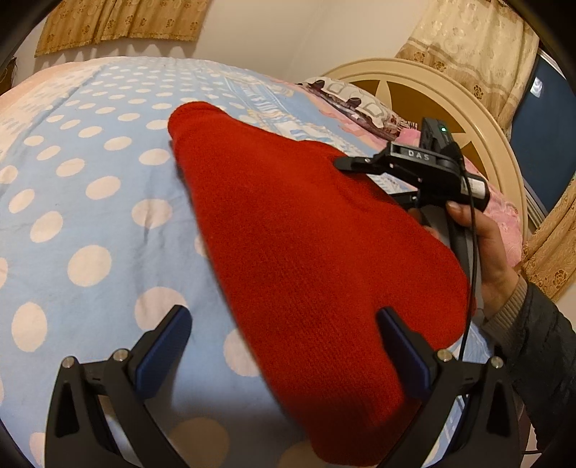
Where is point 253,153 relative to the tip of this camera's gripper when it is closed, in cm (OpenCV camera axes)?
(-2.0, -10.0, 1.5)

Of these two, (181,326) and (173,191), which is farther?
(173,191)

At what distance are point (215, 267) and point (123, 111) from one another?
275 mm

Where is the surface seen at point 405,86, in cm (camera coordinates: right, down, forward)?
(69.0, -88.7, 83.5)

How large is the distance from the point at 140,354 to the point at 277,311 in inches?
2.49

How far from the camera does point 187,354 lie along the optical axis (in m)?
0.091

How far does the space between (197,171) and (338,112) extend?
868mm

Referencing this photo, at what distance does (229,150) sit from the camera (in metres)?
0.140

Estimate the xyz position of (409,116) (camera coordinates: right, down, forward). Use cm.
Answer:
(68.3, -69.3, 87.6)

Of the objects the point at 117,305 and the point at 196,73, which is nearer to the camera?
the point at 117,305

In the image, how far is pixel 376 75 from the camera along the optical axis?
3.154 feet

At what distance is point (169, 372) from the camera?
0.269 feet

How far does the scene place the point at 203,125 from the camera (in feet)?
0.518

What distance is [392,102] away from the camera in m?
0.935

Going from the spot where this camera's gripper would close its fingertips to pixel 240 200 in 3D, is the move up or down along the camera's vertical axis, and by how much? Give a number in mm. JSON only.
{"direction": "up", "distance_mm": 60}

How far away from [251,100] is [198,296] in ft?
1.418

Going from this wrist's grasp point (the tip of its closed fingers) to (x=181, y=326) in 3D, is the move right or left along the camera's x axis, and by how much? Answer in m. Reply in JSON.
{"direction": "left", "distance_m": 0.048}

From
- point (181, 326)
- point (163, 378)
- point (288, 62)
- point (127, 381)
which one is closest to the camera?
point (127, 381)

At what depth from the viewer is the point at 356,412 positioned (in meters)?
0.072

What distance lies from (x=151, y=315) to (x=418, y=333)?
12.8 centimetres

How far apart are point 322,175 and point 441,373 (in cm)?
17.4

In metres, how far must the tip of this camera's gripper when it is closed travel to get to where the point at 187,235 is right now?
0.074

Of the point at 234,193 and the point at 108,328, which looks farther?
the point at 234,193

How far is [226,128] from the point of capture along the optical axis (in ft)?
0.522

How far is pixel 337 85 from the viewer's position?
0.878 m

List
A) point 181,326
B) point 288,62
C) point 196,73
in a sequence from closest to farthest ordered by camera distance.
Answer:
point 181,326 → point 196,73 → point 288,62

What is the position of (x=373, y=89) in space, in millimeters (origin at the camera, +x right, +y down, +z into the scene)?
(562, -961, 1004)
